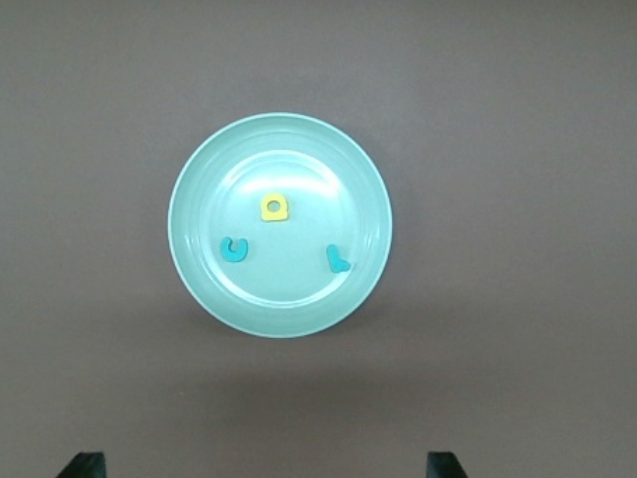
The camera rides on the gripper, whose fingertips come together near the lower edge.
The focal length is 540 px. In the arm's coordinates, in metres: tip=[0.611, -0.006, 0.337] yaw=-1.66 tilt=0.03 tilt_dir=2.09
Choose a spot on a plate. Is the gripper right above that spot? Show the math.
Plate: at (280, 210)
Where the gripper would land: (301, 287)
Offset right in the picture ≈ -0.018 m
Offset up in the picture ≈ 0.070 m
Picture right, in the arm's axes = (cos(yaw), sin(yaw)) = (cos(-1.66), sin(-1.66)) = (-0.089, -0.996)
Picture up, in the arm's axes = (-sin(yaw), cos(yaw)) = (0.996, -0.089)
Move = offset right × picture right + offset up × picture up = -0.018 × (-0.089, -0.996) + 0.070 × (0.996, -0.089) = (0.071, 0.012) m
New position = tip + move = (0.611, -0.006) + (0.071, 0.012) = (0.682, 0.006) m
Distance to move = √(0.071² + 0.012²) = 0.072 m
Lined up (within 0.02 m)? 0.072 ≥ 0.02, so no
